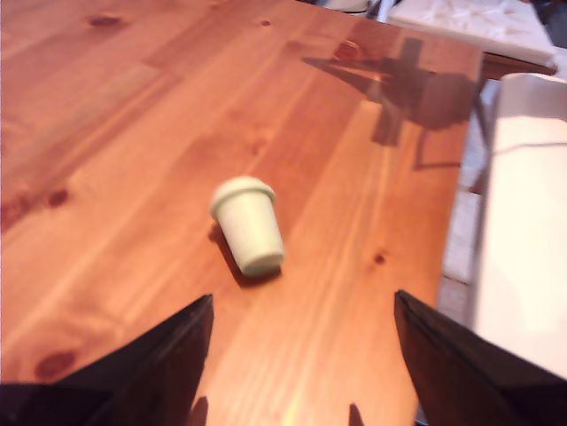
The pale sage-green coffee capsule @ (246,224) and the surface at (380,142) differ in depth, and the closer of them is the pale sage-green coffee capsule @ (246,224).
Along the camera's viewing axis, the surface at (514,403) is 7.2 cm out.
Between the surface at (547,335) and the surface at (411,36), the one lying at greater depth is the surface at (411,36).
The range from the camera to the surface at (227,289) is 20.8 cm.
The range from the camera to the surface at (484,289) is 22.3 cm.
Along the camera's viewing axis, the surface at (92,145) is 27.3 cm out.
